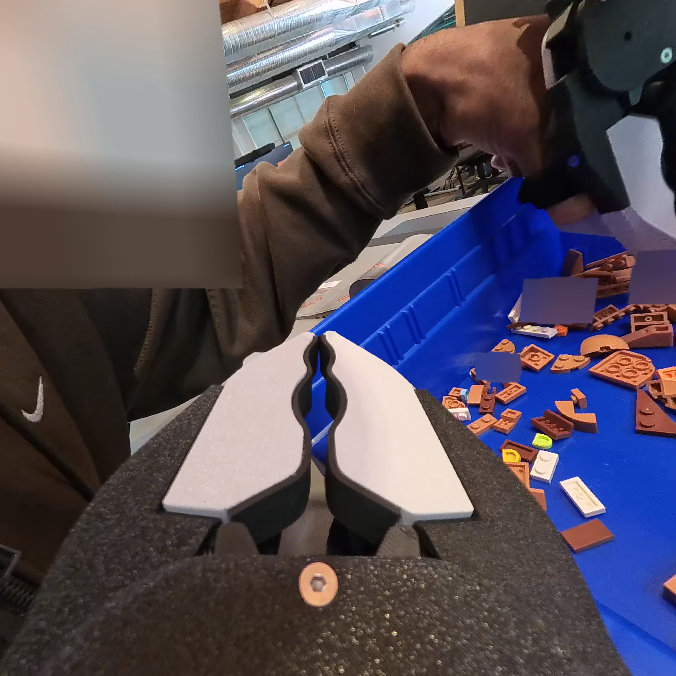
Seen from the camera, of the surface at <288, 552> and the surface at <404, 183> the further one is the surface at <404, 183>.
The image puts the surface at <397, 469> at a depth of 7 cm.
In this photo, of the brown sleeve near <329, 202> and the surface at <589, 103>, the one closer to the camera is the surface at <589, 103>.
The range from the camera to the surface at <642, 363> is 19 cm.
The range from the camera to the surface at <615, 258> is 27 cm.
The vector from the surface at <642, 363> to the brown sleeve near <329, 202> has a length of 22 cm.
